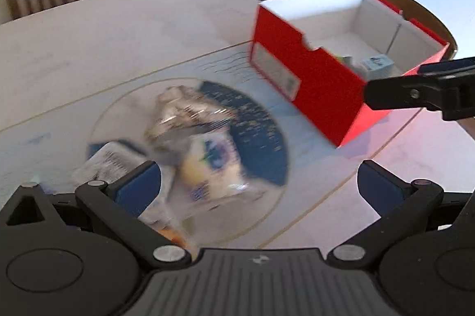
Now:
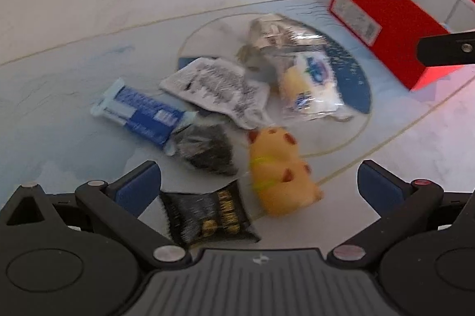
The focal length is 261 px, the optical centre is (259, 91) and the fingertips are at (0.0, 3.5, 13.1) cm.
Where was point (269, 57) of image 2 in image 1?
[168, 143]
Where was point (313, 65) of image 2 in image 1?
[211, 149]
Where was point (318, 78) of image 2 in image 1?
[217, 164]
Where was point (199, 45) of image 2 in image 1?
[109, 127]
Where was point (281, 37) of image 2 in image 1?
[180, 118]
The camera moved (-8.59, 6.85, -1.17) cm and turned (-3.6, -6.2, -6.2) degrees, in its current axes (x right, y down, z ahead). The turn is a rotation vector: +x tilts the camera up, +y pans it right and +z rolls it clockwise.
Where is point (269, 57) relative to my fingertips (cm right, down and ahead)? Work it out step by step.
Same point in image 1: (168, 143)
Lens distortion: small
With the camera's turn undone = (168, 143) rotated by (3.6, 6.2, 6.2) degrees = (195, 117)
Parallax in x = 195 − 269 = -74 px
Pixels from centre = 195 − 259 = -64 px
Depth = (focal length × move right − pixels from centre × move ahead) / parallax = (261 × (-8.59) − (-64) × (-1.17)) / (-74) = (-2241.99 − 74.88) / (-74) = -2316.87 / (-74) = 31.3 cm
Right of the camera = (x − centre x) × depth / focal length = (269 − 259) × 31.3 / 261 = 1.2 cm
Down from the camera = (y − centre y) × depth / focal length = (57 − 91) × 31.3 / 261 = -4.1 cm
From the fingertips = (right, down, depth) − fingertips = (1.2, -4.1, 31.3) − (0.0, 3.5, 13.1) = (1.2, -7.6, 18.2) cm
Between the fingers? no
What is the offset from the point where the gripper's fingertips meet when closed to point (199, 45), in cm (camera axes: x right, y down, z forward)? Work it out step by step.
Same point in image 1: (109, 127)
Lens distortion: too large to triangulate
Estimated depth ≈ 33.4 cm
Right of the camera ≈ -8.0 cm
Down from the camera ≈ -6.1 cm
From the fingertips = (right, down, depth) − fingertips = (-8.0, -6.1, 33.4) − (0.0, 3.5, 13.1) = (-8.0, -9.6, 20.3) cm
Between the fingers? no
